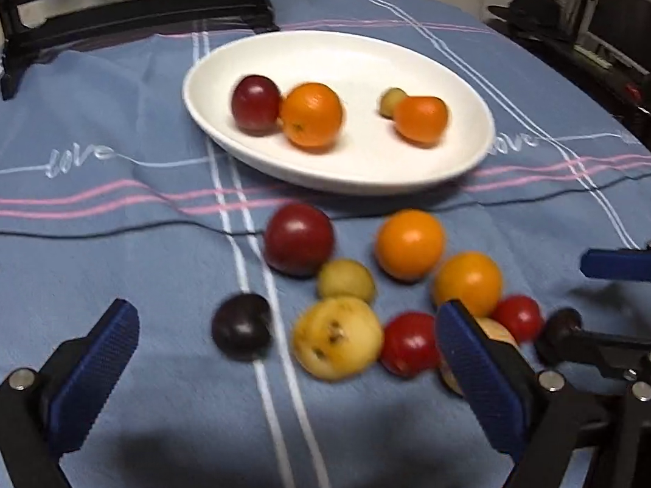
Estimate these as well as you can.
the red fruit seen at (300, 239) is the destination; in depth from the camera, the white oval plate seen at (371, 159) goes closer
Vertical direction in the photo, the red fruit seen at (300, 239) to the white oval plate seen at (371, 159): up.
